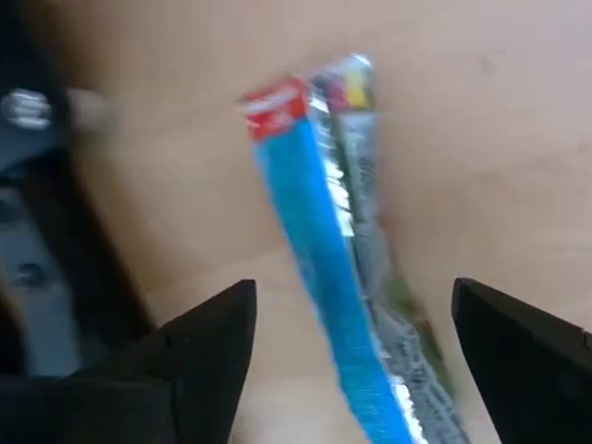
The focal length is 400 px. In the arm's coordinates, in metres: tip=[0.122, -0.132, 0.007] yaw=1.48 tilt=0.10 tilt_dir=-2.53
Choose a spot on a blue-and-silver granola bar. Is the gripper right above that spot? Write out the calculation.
Blue-and-silver granola bar: pixel (331, 234)
Spot straight below the gripper: (341, 295)
Error right in the picture: about -0.004 m
Error up in the picture: about 0.017 m
Picture right, in the arm's axes = (cos(yaw), sin(yaw)) = (cos(1.48), sin(1.48)) = (0.091, 0.996)
Picture up, in the arm's axes = (-sin(yaw), cos(yaw)) = (-0.996, 0.091)
Move = error right * picture right + error up * picture up = -0.004 * (0.091, 0.996) + 0.017 * (-0.996, 0.091) = (-0.017, -0.002) m
Target = tip + move = (0.122, -0.132) + (-0.017, -0.002) = (0.105, -0.134) m
Length of the move = sqrt((-0.017)^2 + (-0.002)^2) = 0.017 m
Lined up (within 0.02 m)? 0.017 < 0.02, so yes
